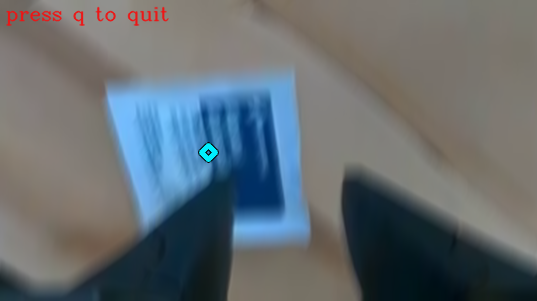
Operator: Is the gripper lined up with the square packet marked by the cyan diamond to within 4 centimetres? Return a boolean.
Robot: true
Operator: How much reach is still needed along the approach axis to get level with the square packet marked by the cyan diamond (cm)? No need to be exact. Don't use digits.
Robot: two centimetres
